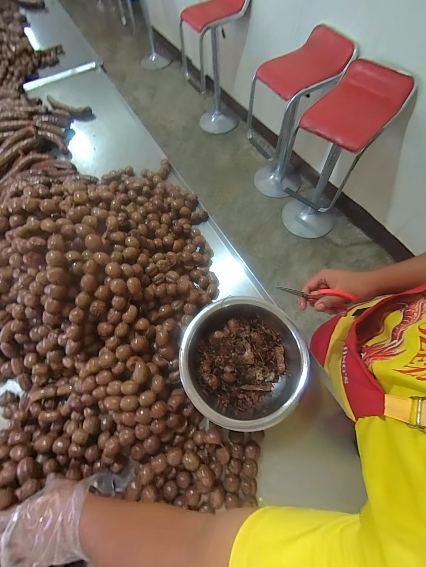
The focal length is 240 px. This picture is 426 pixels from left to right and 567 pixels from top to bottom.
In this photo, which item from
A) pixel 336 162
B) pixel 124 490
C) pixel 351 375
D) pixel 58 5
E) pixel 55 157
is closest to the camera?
pixel 351 375

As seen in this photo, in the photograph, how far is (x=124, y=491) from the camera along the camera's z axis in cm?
52.7

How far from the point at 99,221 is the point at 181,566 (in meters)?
0.623

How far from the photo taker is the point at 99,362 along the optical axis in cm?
54.6

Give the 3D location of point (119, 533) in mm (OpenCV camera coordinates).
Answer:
(-122, 330, 323)

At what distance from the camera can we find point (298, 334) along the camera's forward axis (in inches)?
22.59

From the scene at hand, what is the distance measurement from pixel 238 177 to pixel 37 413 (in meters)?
1.998

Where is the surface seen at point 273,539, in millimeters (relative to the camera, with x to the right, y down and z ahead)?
(55, 232, 222)

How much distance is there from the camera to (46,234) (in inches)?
22.52

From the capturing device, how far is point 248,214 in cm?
189.6

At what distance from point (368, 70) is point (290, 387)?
1.480m

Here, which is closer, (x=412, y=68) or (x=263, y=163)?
(x=412, y=68)

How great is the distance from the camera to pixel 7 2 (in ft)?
5.058

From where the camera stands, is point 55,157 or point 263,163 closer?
point 55,157

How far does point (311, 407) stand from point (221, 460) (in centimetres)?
25.4

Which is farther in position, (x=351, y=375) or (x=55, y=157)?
(x=55, y=157)

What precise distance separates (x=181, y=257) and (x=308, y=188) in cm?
170.1

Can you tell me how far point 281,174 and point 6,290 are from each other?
1.921 meters

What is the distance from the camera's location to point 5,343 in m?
0.607

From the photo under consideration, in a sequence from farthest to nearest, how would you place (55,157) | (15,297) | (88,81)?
1. (88,81)
2. (55,157)
3. (15,297)

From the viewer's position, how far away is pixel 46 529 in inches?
15.68

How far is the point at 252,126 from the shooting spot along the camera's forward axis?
211.7 cm

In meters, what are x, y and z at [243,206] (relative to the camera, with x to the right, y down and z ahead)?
(0.245, -0.613, 1.922)
